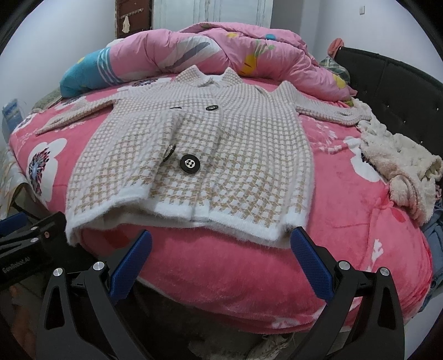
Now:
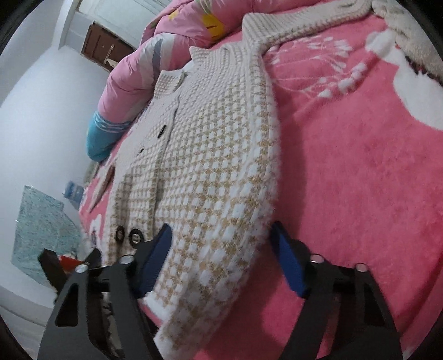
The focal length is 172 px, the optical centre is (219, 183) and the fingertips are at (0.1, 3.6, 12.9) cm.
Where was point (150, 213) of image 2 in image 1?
[213, 151]
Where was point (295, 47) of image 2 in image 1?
[310, 121]
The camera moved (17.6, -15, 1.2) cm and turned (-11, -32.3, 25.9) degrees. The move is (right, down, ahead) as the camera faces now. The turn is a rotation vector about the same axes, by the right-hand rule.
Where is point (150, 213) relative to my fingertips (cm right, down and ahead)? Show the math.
Same point in image 1: (213, 151)
Lens distortion: small
With the camera's turn undone = (213, 151) rotated by (11, 32.3, -25.9) degrees = (292, 91)
Disparity in x = 292 - 150 = 142 px
Pixels from centre = 292 - 219 = 73 px
Depth = (focal length * move right - pixels from centre * move ahead) / disparity = (172 * 17.6 - 73 * 1.2) / 142 = (3027.2 - 87.6) / 142 = 2939.6 / 142 = 20.7 cm
Right of the camera ≈ -8.9 cm
Down from the camera ≈ 3.9 cm
Offset = (right, down, depth) - fingertips = (-8.9, 3.9, 20.7) - (0.1, 3.6, 12.9) = (-9.0, 0.3, 7.8) cm
Would closing now pinch that exact spot? no
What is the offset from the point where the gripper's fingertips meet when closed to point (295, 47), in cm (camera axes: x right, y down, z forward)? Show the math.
Same point in image 1: (310, 121)
Lens distortion: large, but it has little effect on this depth
With the camera's turn undone = (310, 121) rotated by (11, 32.3, -25.9) degrees = (452, -84)
Disparity in x = 452 - 295 = 157 px
Pixels from centre = 452 - 219 = 233 px
Depth = (focal length * move right - pixels from centre * move ahead) / disparity = (172 * 17.6 - 233 * 1.2) / 157 = (3027.2 - 279.6) / 157 = 2747.6 / 157 = 17.5 cm
Right of the camera ≈ 11.3 cm
Down from the camera ≈ -20.1 cm
Offset = (right, down, depth) - fingertips = (11.3, -20.1, 17.5) - (0.1, 3.6, 12.9) = (11.2, -23.7, 4.6) cm
Would closing now pinch that exact spot? no
